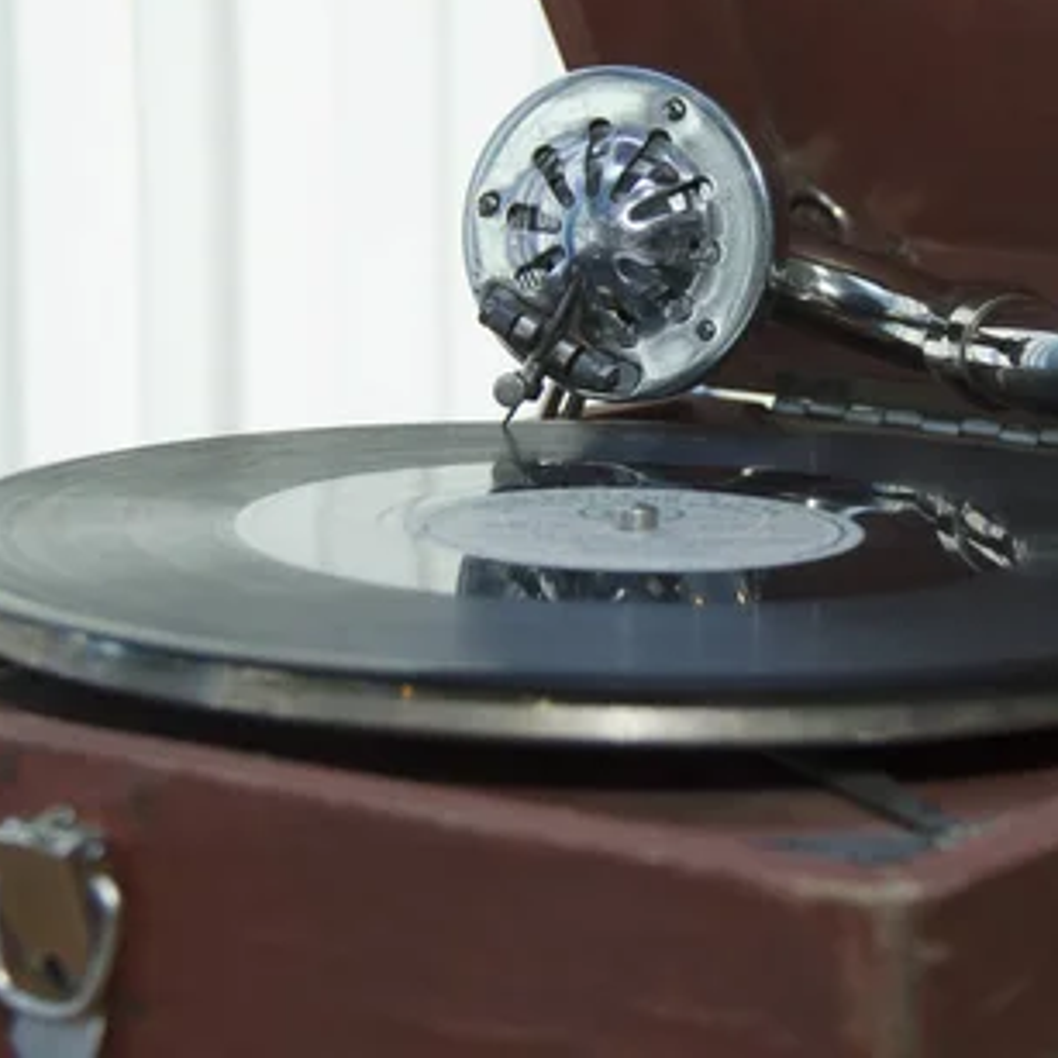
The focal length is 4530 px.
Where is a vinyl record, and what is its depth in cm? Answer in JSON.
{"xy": [625, 587], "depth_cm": 77.9}
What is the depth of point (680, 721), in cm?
69.3
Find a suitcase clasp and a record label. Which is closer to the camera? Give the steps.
Suitcase clasp: pixel (46, 914), depth ~ 71.3 cm
Record label: pixel (639, 529), depth ~ 83.4 cm
Compare the depths: 71.3 < 83.4
Closer: suitcase clasp
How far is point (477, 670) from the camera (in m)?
0.693
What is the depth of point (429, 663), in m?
0.696
